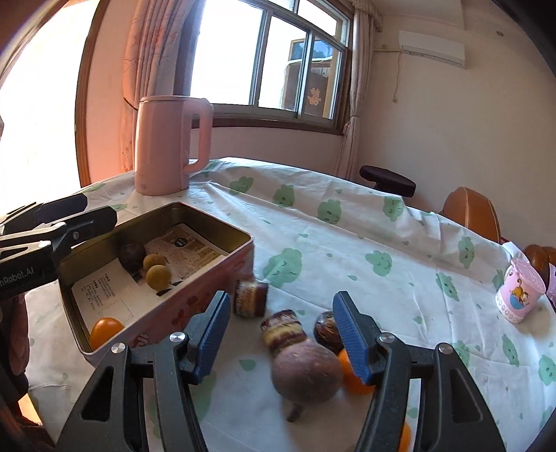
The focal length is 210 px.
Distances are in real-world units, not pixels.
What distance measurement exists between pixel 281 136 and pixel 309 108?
570mm

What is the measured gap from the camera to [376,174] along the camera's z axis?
1.78 m

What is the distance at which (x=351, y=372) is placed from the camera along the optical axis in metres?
0.12

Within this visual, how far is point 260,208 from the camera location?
0.38m

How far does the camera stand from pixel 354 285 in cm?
24.1

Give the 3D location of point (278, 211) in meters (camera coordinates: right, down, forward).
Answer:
(-0.003, -0.049, 0.375)

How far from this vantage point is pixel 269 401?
0.12m

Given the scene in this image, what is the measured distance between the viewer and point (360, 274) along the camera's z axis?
0.848 feet

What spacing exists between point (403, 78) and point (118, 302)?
9.073ft

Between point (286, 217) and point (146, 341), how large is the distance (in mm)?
287

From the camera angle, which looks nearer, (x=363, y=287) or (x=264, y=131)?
(x=363, y=287)

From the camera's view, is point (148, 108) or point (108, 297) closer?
point (108, 297)

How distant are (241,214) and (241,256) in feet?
0.51

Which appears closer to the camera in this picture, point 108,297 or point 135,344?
point 135,344

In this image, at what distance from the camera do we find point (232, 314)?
0.614ft

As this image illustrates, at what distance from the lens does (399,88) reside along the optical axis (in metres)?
1.64

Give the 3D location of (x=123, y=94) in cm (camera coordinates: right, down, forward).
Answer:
(-71.5, -66.1, 60.0)

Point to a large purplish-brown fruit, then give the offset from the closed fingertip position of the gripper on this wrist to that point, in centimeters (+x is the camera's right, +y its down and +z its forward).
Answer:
[306,372], offset (1.4, 4.3, -2.0)
